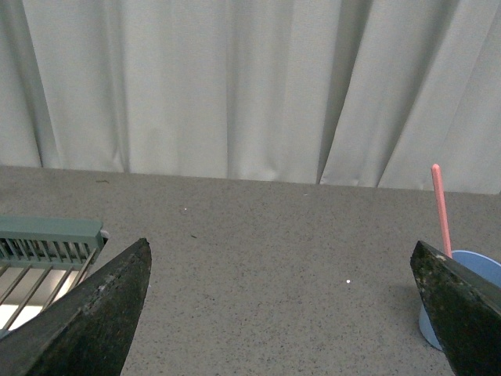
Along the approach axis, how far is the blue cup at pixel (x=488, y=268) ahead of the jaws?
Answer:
18.2 centimeters.
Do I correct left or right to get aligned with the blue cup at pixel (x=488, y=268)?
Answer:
Right.
